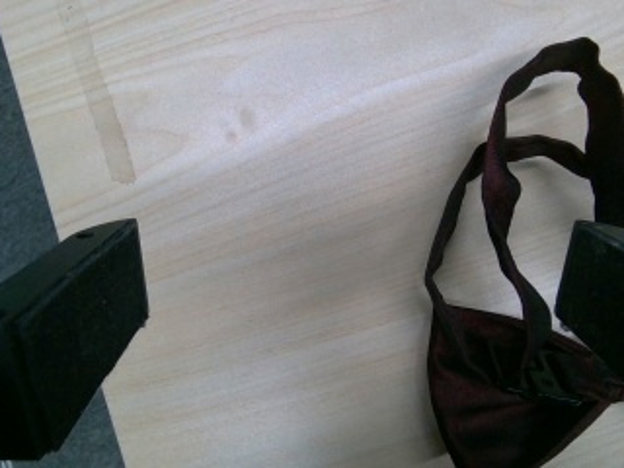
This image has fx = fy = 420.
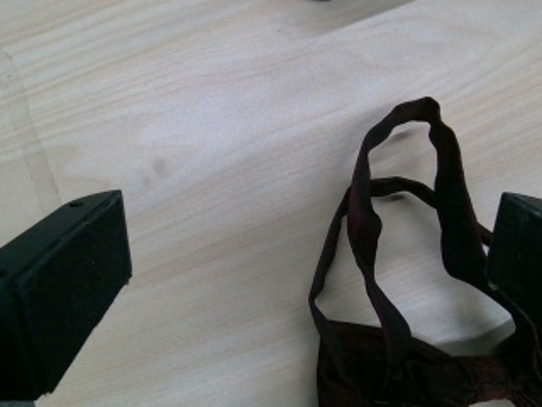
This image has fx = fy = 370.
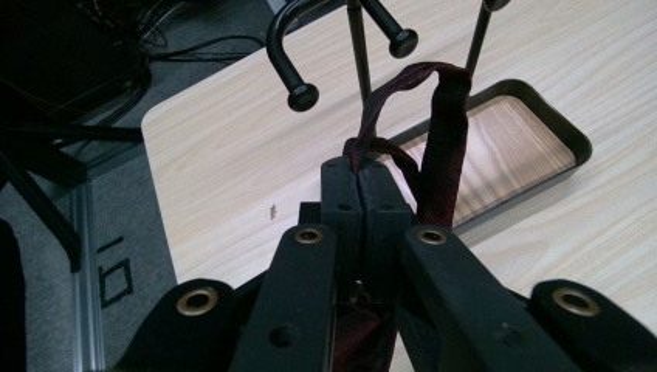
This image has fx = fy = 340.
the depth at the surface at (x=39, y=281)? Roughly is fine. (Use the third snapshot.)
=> 1145 mm
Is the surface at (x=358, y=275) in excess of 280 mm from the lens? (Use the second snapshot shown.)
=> no
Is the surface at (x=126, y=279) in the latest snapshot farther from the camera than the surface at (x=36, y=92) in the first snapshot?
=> yes
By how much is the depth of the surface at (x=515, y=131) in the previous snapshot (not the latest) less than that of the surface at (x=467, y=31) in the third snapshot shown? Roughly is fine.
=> 221 mm
